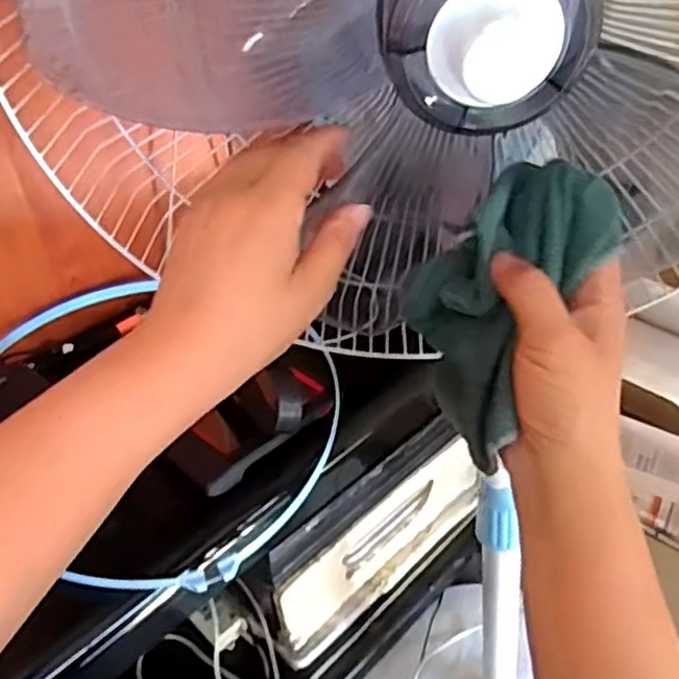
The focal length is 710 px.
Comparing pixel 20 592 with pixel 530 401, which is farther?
pixel 530 401

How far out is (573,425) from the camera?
31.3 cm

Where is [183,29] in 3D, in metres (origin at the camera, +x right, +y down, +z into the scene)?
(-0.077, -0.152, 0.348)

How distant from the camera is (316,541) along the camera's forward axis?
34.02 inches

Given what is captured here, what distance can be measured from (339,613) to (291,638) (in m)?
0.08

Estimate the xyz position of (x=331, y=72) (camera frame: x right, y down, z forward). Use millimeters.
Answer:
(-4, -143, 377)

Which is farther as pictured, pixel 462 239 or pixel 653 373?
pixel 653 373

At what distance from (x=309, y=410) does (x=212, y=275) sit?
51.9 cm

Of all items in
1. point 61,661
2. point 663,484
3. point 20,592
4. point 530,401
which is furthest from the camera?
point 663,484

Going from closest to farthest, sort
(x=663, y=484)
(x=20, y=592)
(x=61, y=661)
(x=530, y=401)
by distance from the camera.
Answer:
(x=20, y=592)
(x=530, y=401)
(x=61, y=661)
(x=663, y=484)

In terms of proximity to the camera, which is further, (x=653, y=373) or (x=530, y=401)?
(x=653, y=373)

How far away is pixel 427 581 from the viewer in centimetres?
103.3

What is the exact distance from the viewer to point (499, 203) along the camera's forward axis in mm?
348

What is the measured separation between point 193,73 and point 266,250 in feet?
0.41

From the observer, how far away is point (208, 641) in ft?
3.12

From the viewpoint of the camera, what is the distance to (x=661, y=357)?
100.1 cm

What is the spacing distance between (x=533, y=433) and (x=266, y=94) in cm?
22.5

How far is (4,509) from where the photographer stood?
27.7 centimetres

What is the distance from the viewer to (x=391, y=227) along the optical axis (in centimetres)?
38.7

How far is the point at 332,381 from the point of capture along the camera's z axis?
81.9 centimetres

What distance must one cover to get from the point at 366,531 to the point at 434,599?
0.578ft

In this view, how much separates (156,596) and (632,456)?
69.6cm

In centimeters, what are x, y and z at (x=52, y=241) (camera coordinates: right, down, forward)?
(-36.0, -12.3, 89.2)
